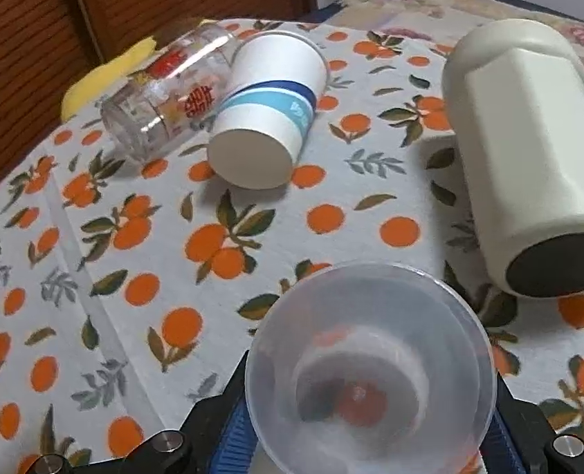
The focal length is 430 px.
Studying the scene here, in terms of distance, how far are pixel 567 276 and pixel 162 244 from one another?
21.3 cm

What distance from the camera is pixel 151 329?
20.5 centimetres

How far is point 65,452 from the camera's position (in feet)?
0.549

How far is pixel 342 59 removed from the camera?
0.355 meters

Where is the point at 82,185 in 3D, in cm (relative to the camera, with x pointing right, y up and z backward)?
(-16.2, 3.9, -29.7)

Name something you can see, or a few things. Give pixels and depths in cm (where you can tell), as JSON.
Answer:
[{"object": "glass", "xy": [171, 97]}, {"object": "orange-print cloth", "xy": [171, 277], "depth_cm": 22.5}, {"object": "clear plastic cup", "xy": [371, 384]}]

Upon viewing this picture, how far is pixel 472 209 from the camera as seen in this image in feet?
0.611

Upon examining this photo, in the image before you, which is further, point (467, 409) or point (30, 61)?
point (30, 61)

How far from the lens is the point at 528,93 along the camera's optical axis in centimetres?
16.2

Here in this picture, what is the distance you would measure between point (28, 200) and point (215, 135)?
192mm

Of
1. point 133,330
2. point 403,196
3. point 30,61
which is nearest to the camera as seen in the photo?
point 133,330

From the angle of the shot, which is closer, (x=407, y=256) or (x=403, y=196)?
(x=407, y=256)

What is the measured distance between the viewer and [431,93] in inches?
11.90

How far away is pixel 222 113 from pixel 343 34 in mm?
227

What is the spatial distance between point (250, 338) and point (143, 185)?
0.146 m

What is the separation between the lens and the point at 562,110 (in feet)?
0.505

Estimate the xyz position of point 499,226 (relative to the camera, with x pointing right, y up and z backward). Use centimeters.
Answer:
(8.1, 0.4, -15.4)

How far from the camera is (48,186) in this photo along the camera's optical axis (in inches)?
12.02
